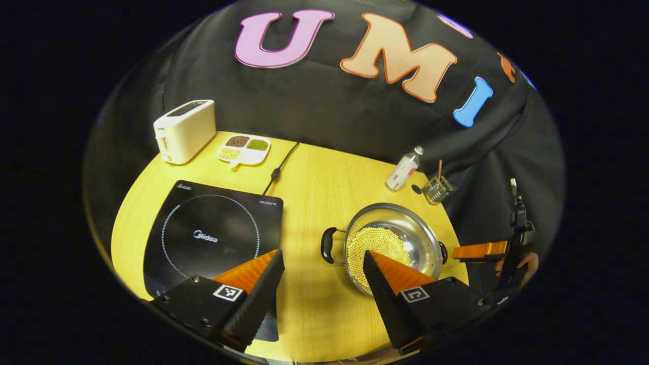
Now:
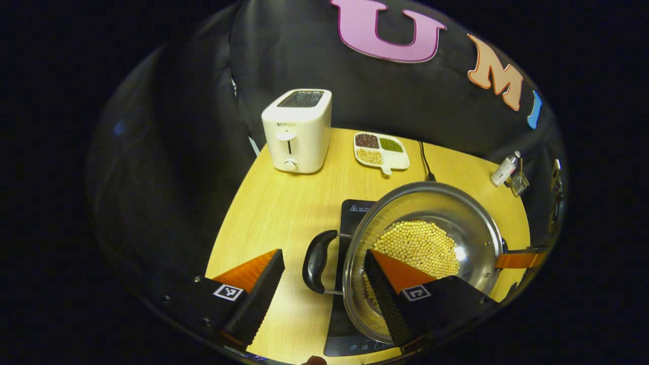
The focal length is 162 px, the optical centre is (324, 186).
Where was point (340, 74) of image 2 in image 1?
[232, 85]
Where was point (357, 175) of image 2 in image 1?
[214, 167]
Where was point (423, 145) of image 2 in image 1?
[299, 146]
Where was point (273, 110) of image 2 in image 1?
[162, 118]
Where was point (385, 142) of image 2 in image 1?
[254, 142]
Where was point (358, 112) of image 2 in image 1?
[240, 117]
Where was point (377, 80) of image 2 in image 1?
[255, 87]
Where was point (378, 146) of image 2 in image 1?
[244, 145]
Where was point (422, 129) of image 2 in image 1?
[304, 131]
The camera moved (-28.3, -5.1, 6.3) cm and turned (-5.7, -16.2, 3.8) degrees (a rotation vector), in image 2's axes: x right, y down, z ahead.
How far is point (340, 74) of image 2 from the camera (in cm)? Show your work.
Same point in image 1: (232, 85)
Lens distortion: too large to triangulate
Estimated depth ~ 35.4 cm
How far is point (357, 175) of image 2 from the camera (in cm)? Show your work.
Same point in image 1: (214, 167)
Lens distortion: too large to triangulate
Estimated depth ~ 37.3 cm
